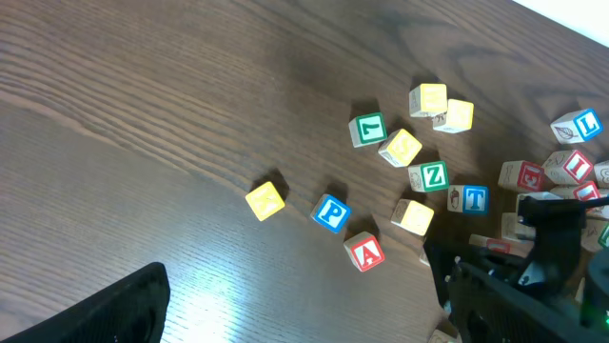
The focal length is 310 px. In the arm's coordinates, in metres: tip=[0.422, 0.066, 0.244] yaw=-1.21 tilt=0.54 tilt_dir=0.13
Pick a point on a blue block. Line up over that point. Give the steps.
Blue block: pixel (333, 213)
Going straight down, the gripper lands at: (275, 216)
Offset right in the picture ≈ 0.058 m
Offset up in the picture ≈ 0.005 m
Picture right, in the arm's axes = (cos(yaw), sin(yaw)) = (cos(-1.21), sin(-1.21)) = (0.353, -0.936)
Picture up, in the arm's axes = (-sin(yaw), cos(yaw)) = (0.936, 0.353)
Move = offset right × picture right + offset up × picture up = 0.058 × (0.353, -0.936) + 0.005 × (0.936, 0.353) = (0.025, -0.053) m
New position = tip + move = (0.422, 0.066) + (0.025, -0.053) = (0.447, 0.013) m
Distance to move = √(0.025² + (-0.053)²) = 0.059 m
Lined up to begin with (within 0.02 m)? 0.059 ≥ 0.02, so no
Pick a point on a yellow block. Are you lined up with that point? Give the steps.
Yellow block: pixel (265, 200)
Going straight down, the gripper lands at: (275, 216)
Offset right in the picture ≈ -0.012 m
Offset up in the picture ≈ 0.019 m
Picture right, in the arm's axes = (cos(yaw), sin(yaw)) = (cos(-1.21), sin(-1.21)) = (0.353, -0.936)
Picture up, in the arm's axes = (-sin(yaw), cos(yaw)) = (0.936, 0.353)
Move = offset right × picture right + offset up × picture up = -0.012 × (0.353, -0.936) + 0.019 × (0.936, 0.353) = (0.014, 0.018) m
New position = tip + move = (0.422, 0.066) + (0.014, 0.018) = (0.436, 0.084) m
Distance to move = √(0.014² + 0.018²) = 0.023 m
Lined up (within 0.02 m)? 0.023 ≥ 0.02, so no
